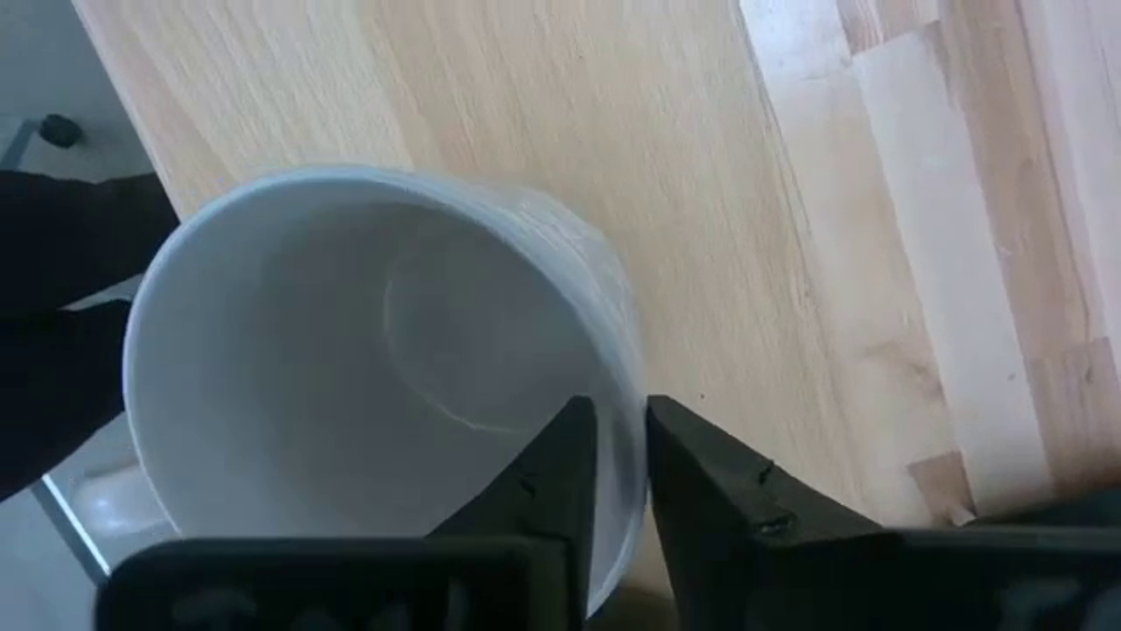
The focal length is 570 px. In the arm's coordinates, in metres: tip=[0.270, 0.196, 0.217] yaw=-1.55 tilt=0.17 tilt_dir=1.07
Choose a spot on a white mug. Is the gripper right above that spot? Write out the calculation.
White mug: pixel (382, 312)
Going straight down, the gripper lands at: (639, 243)
Error right in the image ≈ -0.077 m
Error up in the image ≈ 0.001 m
Image right, in the arm's axes = (cos(yaw), sin(yaw)) = (cos(-1.55), sin(-1.55)) = (0.021, -1.000)
Image up, in the arm's axes = (-sin(yaw), cos(yaw)) = (1.000, 0.021)
Move = error right × image right + error up × image up = -0.077 × (0.021, -1.000) + 0.001 × (1.000, 0.021) = (-0.001, 0.077) m
Goal = tip + move = (0.270, 0.196) + (-0.001, 0.077) = (0.269, 0.273) m
Length of the move = √((-0.001)² + 0.077²) = 0.077 m
Lined up (within 0.02 m)? 0.077 ≥ 0.02, so no
